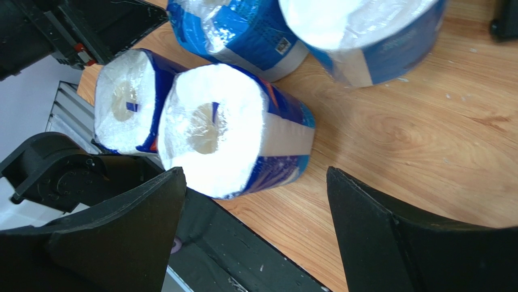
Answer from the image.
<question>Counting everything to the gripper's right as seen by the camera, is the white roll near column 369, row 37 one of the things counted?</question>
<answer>Yes</answer>
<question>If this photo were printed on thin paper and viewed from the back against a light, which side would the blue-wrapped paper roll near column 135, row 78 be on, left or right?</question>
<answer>Right</answer>
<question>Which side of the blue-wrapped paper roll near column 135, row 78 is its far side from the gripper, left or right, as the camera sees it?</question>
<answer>Left</answer>
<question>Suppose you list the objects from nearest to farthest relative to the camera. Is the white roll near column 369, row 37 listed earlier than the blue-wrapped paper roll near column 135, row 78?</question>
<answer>Yes</answer>
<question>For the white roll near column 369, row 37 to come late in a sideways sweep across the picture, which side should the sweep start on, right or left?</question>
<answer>Left</answer>
